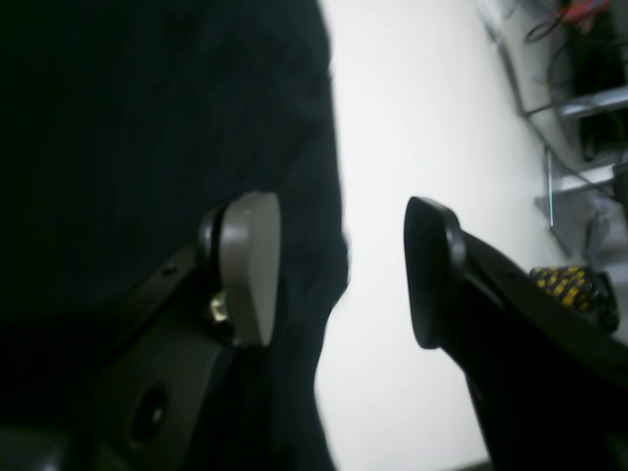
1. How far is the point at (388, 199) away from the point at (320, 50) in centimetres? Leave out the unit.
14.3
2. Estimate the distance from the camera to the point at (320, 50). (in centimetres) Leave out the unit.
29.2
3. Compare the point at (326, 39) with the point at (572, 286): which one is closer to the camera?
point at (326, 39)
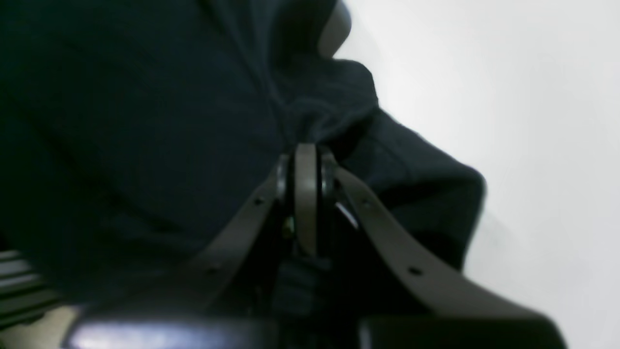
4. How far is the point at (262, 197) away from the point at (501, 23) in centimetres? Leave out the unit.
21.2
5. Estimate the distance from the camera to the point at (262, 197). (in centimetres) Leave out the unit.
8.8
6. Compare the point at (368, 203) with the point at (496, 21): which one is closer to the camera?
point at (368, 203)
